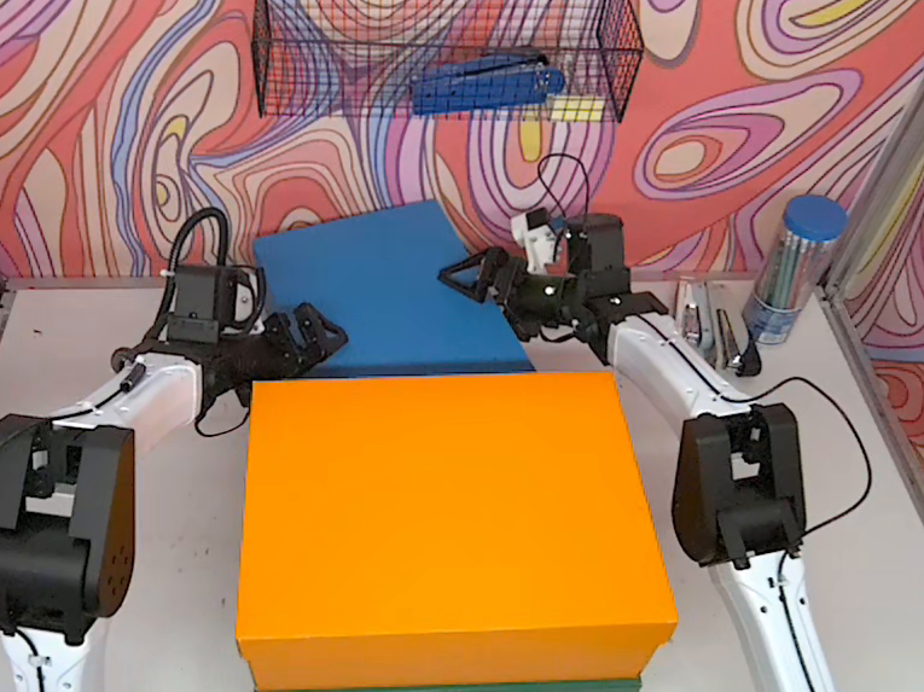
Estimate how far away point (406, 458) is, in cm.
76.5
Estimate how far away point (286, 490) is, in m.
0.750
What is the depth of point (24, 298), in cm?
122.6
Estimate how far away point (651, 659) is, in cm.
73.3
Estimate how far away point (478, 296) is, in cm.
101.4
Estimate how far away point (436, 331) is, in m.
1.026
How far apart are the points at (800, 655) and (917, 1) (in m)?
0.724
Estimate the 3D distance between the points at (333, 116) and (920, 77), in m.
0.689
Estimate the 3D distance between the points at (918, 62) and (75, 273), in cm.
109.7
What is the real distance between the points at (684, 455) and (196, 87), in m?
0.687
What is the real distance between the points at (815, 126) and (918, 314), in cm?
26.5
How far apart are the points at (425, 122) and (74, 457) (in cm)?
66.4
